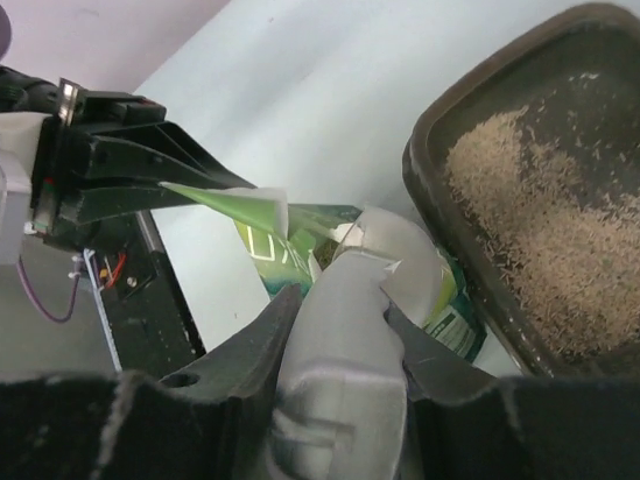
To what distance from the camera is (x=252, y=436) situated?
0.065 meters

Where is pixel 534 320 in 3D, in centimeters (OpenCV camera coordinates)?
(20.9, 7.9, 43.3)

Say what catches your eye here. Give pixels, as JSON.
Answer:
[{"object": "clear plastic scoop", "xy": [344, 403]}]

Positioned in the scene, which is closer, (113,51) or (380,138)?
(380,138)

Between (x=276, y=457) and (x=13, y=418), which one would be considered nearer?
(x=13, y=418)

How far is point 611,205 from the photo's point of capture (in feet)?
1.407

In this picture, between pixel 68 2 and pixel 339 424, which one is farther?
pixel 68 2

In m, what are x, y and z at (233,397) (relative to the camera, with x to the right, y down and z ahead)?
(-0.012, 0.022, 0.062)

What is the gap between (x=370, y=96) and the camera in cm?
59.8

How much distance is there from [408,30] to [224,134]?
30.5cm

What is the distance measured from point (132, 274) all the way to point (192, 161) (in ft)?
1.465

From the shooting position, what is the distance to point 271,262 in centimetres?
37.7

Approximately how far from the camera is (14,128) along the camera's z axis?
0.219 metres

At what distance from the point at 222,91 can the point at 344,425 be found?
72.3cm

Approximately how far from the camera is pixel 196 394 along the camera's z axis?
6.7 centimetres

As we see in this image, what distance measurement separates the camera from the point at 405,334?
99mm

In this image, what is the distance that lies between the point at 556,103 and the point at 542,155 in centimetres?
6.2

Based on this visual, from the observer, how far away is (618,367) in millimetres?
378
